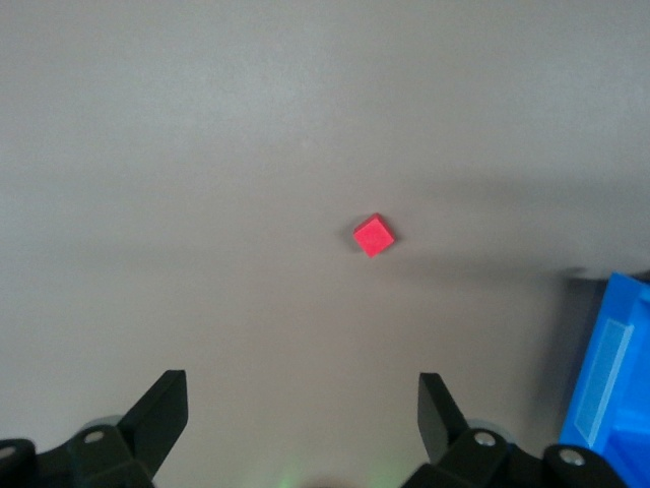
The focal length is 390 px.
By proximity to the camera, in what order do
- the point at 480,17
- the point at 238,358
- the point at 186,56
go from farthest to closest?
the point at 238,358 → the point at 186,56 → the point at 480,17

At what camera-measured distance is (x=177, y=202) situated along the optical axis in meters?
0.490

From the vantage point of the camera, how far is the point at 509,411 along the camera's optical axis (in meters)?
0.510

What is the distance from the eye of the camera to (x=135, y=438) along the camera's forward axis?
0.115 m

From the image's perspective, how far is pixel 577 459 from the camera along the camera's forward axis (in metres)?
0.094

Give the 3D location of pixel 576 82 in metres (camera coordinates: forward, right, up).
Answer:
(0.400, 0.255, 0.170)

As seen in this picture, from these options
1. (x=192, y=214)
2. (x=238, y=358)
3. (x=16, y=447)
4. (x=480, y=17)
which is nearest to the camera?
(x=16, y=447)

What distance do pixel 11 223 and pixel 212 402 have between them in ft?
1.207

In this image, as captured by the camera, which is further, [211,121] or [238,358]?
[238,358]

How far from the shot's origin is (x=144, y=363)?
0.562 m

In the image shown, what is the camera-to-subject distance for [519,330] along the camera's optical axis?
480 mm

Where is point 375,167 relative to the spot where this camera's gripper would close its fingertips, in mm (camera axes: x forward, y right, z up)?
(285, 64, 155)

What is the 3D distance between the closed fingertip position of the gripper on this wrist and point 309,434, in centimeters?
44.5

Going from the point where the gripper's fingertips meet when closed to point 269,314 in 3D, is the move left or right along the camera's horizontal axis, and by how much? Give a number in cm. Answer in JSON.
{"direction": "left", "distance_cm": 6.6}

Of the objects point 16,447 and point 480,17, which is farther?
point 480,17

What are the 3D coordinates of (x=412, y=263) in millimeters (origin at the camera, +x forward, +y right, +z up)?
(475, 102, -19)

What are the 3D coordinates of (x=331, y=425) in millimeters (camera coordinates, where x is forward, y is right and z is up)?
(551, 5, -248)

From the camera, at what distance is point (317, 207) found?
0.470 metres

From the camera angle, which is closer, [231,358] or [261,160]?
[261,160]

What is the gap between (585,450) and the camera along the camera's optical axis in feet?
0.317

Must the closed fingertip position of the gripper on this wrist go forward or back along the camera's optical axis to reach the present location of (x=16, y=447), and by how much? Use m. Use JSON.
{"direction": "back", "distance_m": 0.062}

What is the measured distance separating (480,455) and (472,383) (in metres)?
0.452

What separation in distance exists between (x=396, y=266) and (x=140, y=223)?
0.329 m

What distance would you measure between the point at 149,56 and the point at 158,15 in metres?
0.044

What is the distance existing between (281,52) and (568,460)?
0.439 metres

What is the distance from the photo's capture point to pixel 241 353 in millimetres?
537

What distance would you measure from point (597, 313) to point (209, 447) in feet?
1.835
